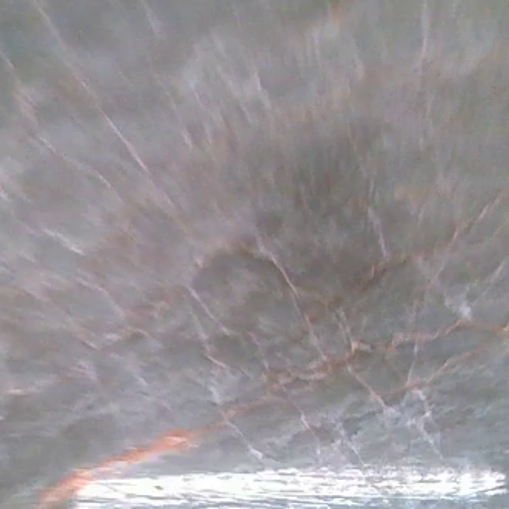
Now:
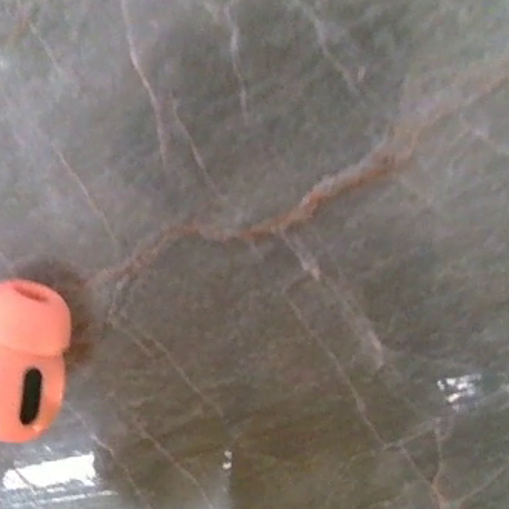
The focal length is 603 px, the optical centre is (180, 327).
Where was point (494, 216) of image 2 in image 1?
out of view
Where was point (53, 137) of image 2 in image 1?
out of view
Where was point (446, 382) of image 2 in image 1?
out of view
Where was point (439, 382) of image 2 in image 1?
out of view
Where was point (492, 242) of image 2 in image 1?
out of view
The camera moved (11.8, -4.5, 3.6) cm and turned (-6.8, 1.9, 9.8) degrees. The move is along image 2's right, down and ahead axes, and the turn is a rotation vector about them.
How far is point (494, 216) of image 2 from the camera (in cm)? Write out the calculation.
Same point in image 1: out of view, so can't triangulate
Depth ≈ 7.6 cm
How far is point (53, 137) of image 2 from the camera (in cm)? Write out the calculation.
Same point in image 1: out of view, so can't triangulate
Depth ≈ 8.1 cm
